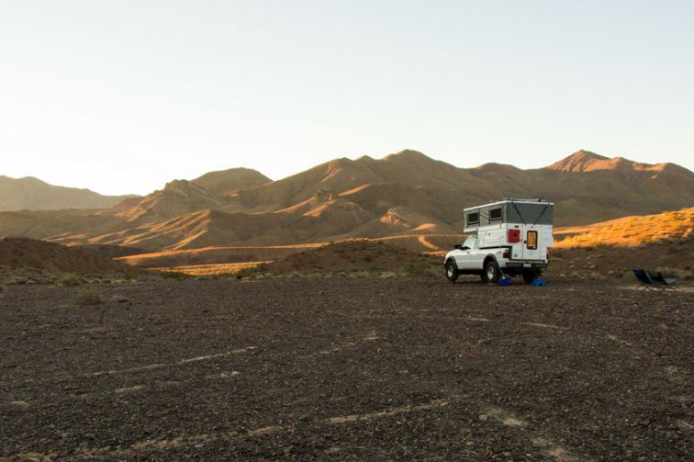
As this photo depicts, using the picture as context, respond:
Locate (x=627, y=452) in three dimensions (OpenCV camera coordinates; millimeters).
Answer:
(2593, 2050, 5109)

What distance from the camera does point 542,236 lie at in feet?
73.9

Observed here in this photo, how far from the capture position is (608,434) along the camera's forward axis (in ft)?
18.3

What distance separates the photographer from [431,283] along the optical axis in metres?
25.8

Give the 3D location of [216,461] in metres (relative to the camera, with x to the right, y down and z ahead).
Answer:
(-1.23, 2.16, 5.07)

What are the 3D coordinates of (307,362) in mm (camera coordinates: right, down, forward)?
(-690, 2266, 9412)

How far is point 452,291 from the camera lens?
2140cm

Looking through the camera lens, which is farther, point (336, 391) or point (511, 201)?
point (511, 201)

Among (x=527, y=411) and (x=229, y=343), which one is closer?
(x=527, y=411)

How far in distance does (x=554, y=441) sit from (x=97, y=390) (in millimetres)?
6122

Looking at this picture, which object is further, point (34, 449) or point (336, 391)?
point (336, 391)

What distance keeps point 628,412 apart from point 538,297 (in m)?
12.5

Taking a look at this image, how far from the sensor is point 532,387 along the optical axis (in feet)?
24.6

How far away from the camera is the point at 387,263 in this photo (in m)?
44.4

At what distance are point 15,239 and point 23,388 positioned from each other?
188 ft

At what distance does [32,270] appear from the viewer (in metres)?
46.9

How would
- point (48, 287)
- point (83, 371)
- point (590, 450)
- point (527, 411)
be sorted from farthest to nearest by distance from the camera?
point (48, 287) > point (83, 371) > point (527, 411) > point (590, 450)

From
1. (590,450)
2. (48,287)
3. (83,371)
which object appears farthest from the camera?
(48,287)

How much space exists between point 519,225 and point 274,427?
58.8 feet

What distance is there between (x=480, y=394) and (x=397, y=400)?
112cm

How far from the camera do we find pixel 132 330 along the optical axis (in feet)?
45.1

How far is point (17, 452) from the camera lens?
213 inches

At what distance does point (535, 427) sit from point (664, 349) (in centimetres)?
515
